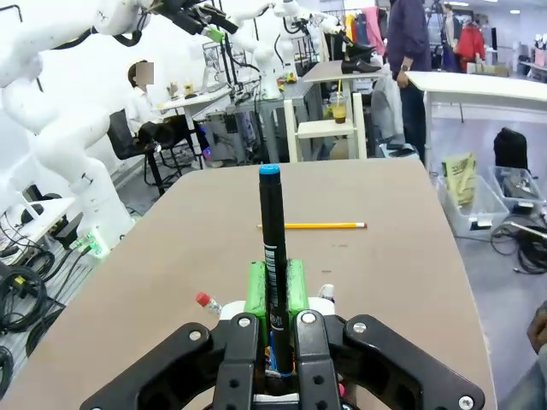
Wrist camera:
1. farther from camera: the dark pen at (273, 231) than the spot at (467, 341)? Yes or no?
No.
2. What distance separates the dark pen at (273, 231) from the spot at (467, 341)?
~0.3 m.
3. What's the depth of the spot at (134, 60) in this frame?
~2.9 m.
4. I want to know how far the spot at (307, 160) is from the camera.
~2.3 m.
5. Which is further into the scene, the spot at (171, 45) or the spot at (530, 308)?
The spot at (171, 45).
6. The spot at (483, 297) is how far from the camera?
~1.3 m.
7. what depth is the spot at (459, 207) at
~1.9 m.
